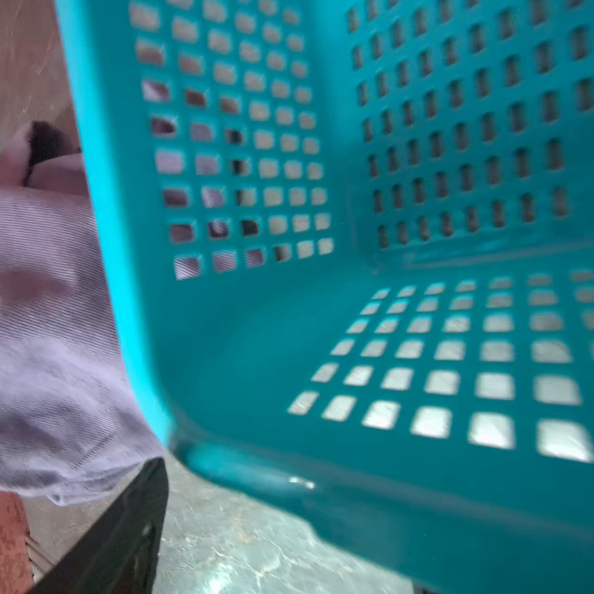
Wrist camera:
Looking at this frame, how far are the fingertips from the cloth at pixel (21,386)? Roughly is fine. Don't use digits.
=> six inches
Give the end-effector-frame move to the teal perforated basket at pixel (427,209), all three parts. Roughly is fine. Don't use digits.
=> three inches right, then two inches up, then three inches forward
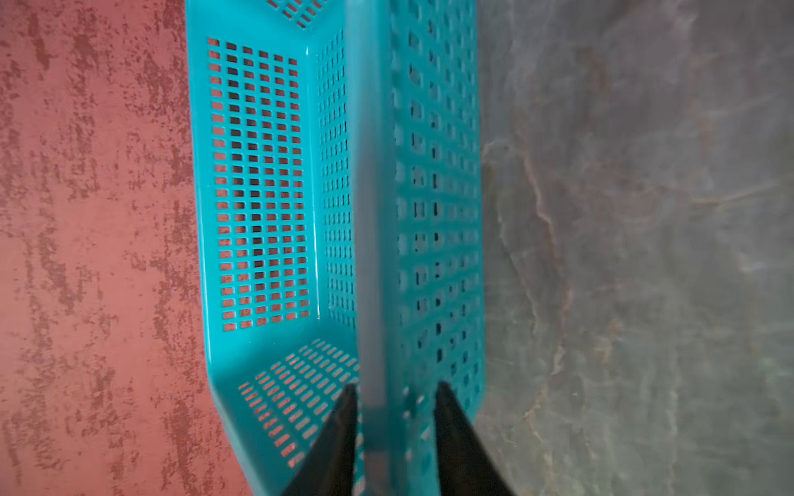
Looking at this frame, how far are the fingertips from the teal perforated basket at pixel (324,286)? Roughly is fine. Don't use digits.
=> seven inches
